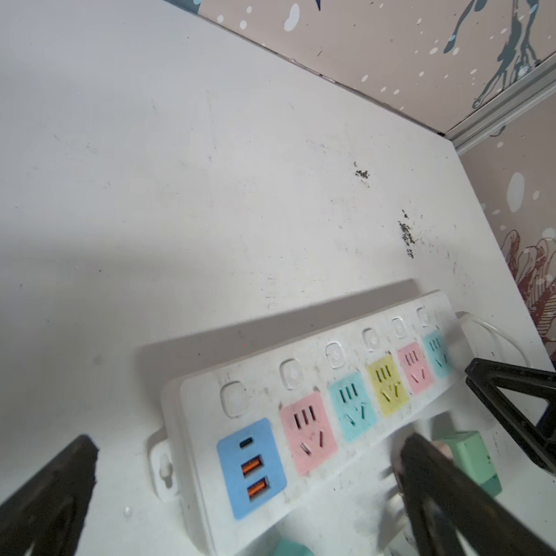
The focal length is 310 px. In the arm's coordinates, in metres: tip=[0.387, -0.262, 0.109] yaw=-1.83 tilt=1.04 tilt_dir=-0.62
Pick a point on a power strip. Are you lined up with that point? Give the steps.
Power strip: pixel (278, 415)
Spot straight below the gripper: (152, 449)
Gap right in the image ≈ 0.062 m
Gap up in the image ≈ 0.015 m
Image right, in the arm's axes = (cos(yaw), sin(yaw)) = (cos(-1.83), sin(-1.83)) = (-0.256, -0.967)
Image up, in the arm's axes = (-sin(yaw), cos(yaw)) = (0.967, -0.256)
Move = gap right × image right + gap up × image up = 0.062 × (-0.256, -0.967) + 0.015 × (0.967, -0.256) = (-0.001, -0.064) m
New position = tip + move = (0.387, -0.262) + (-0.001, -0.064) = (0.386, -0.326) m
Distance to move = √((-0.001)² + (-0.064)²) = 0.064 m
Lined up (within 0.02 m)? 0.064 ≥ 0.02, so no
